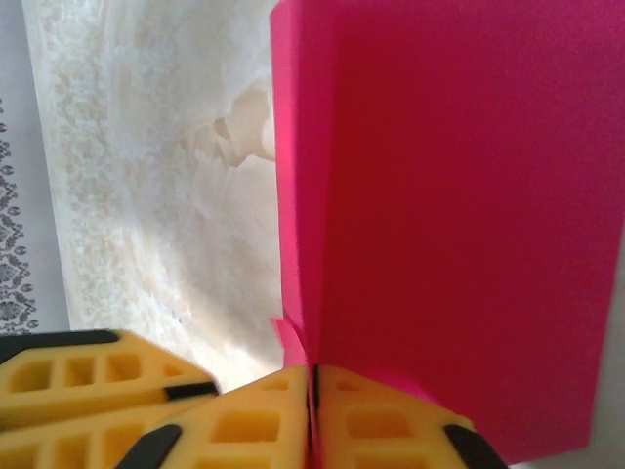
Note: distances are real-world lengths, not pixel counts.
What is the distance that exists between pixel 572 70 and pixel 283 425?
83 millimetres

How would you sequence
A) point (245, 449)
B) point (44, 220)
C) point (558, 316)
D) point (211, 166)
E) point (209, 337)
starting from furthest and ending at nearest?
point (44, 220) → point (209, 337) → point (211, 166) → point (558, 316) → point (245, 449)

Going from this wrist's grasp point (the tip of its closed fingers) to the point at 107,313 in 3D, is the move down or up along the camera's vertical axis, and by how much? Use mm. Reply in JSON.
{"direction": "down", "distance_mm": 36}

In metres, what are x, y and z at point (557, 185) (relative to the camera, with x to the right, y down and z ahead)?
(0.049, -0.011, 0.076)

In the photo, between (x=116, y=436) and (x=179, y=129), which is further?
(x=179, y=129)

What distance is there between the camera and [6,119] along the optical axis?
54.6 centimetres

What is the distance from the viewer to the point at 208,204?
0.577 feet

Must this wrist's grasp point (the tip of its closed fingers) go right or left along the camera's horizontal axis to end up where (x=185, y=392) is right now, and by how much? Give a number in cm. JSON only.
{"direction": "left", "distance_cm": 3.9}

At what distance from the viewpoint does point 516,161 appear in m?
0.08

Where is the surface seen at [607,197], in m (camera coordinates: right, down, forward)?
(0.056, -0.008, 0.072)

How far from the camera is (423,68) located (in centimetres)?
8.4

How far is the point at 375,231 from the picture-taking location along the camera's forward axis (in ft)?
0.32

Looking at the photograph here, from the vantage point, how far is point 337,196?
99 millimetres

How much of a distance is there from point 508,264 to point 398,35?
5.6 cm

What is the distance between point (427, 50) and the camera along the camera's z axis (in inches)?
3.25

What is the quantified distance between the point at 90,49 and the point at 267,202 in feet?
0.81

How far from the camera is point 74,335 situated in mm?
124

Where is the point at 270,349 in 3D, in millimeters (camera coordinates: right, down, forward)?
(-17, 44, 153)

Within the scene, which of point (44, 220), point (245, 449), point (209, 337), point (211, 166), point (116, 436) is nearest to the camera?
point (245, 449)

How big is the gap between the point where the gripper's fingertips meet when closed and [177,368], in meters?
0.05

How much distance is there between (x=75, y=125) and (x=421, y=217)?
38.3cm

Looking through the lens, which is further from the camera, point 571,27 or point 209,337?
point 209,337

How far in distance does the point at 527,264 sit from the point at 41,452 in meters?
0.12

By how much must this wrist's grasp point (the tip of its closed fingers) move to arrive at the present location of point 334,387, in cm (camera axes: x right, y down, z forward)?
(0.4, -0.5, -1.6)

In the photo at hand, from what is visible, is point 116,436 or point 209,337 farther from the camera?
point 209,337

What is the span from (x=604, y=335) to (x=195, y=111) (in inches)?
6.53

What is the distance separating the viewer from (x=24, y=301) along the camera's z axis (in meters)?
0.59
